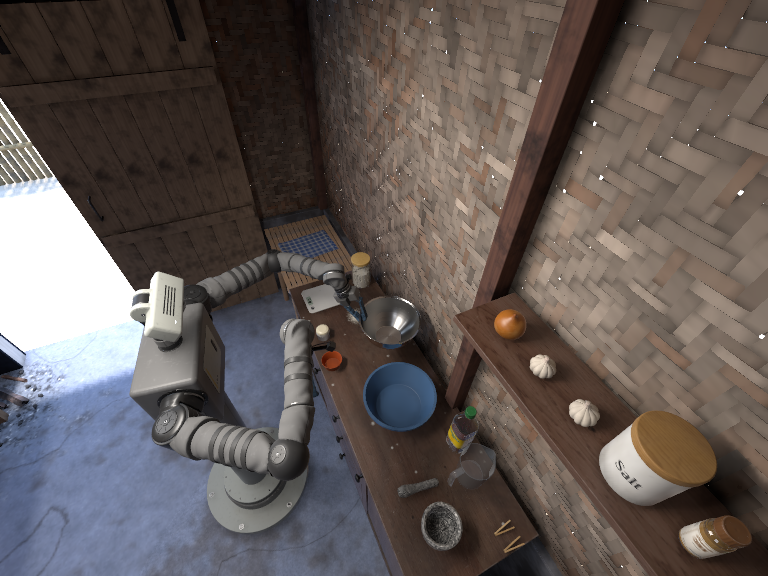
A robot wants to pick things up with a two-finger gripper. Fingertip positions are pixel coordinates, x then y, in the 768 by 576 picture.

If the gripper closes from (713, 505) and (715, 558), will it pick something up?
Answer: Yes

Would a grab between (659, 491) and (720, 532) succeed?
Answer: No

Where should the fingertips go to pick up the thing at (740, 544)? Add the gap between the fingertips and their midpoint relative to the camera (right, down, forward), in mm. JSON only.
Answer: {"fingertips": [[703, 511], [738, 560]], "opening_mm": 64, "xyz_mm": [510, 374, 544]}

